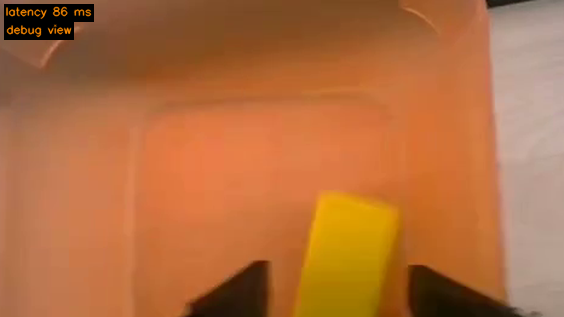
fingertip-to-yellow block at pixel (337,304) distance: 1 cm
